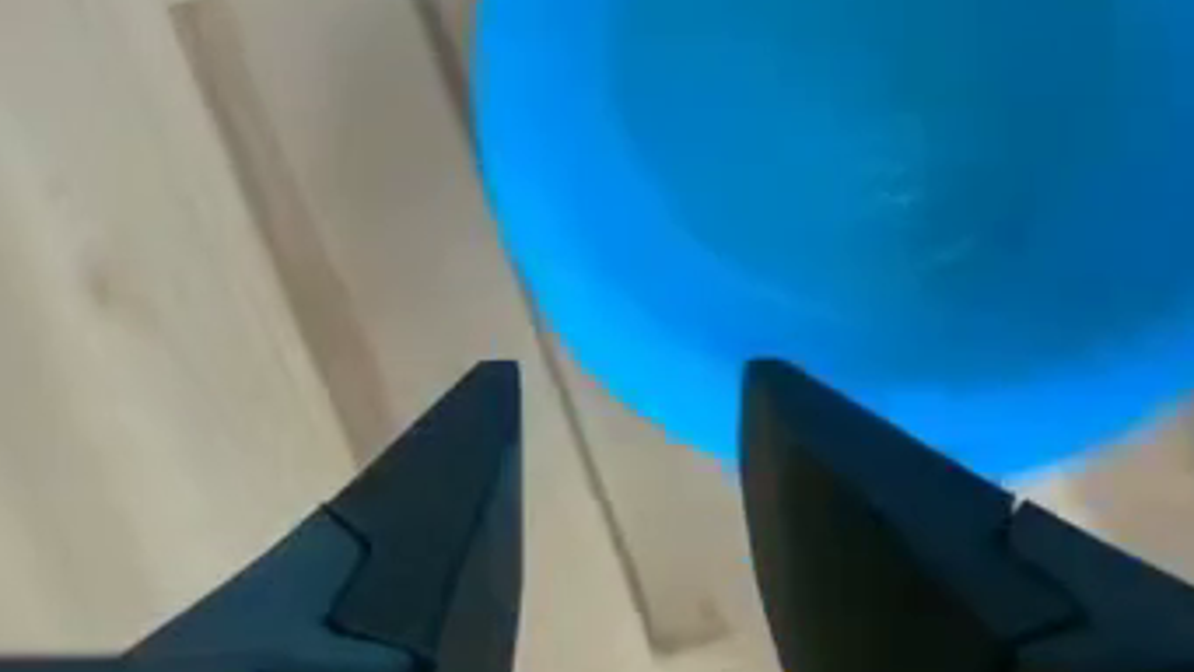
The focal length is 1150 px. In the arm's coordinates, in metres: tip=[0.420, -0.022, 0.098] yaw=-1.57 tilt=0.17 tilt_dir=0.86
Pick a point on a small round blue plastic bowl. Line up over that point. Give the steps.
Small round blue plastic bowl: at (940, 22)
Spot straight below the gripper: (679, 195)
Gap right in the picture ≈ 0.044 m
Gap up in the picture ≈ 0.031 m
Picture right, in the arm's axes = (cos(yaw), sin(yaw)) = (cos(-1.57), sin(-1.57)) = (0.001, -1.000)
Picture up, in the arm's axes = (-sin(yaw), cos(yaw)) = (1.000, 0.001)
Move = gap right × picture right + gap up × picture up = 0.044 × (0.001, -1.000) + 0.031 × (1.000, 0.001) = (0.031, -0.044) m
Target = tip + move = (0.420, -0.022) + (0.031, -0.044) = (0.451, -0.066) m
Length of the move = √(0.031² + (-0.044)²) = 0.054 m
Lined up before the move (within 0.02 m)? 0.054 ≥ 0.02, so no
